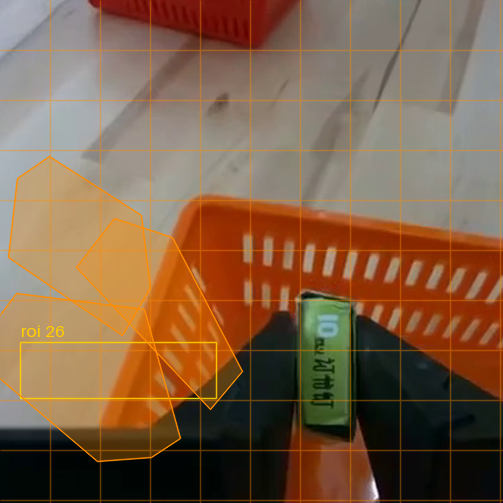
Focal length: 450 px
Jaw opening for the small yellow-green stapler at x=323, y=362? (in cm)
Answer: 1.1 cm
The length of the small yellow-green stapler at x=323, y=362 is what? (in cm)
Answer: 2.7 cm
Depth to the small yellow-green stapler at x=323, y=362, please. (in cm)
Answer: 8.8 cm
